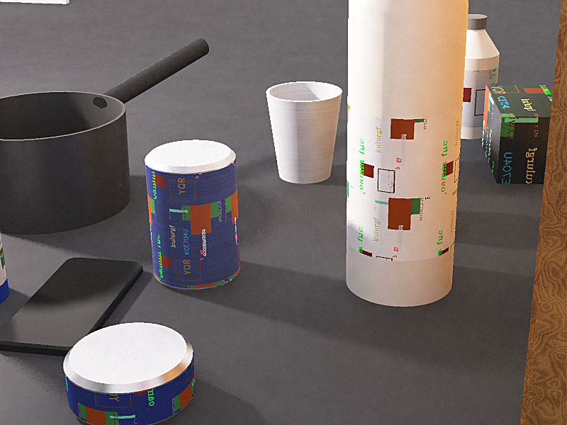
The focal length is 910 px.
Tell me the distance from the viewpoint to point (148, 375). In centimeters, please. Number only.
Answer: 57.8
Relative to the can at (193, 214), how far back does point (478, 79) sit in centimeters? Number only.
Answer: 35.7
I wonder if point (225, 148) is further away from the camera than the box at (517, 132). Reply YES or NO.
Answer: NO.
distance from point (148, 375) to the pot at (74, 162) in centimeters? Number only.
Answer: 33.4
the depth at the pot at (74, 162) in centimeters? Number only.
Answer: 85.5
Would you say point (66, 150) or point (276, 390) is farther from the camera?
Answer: point (66, 150)
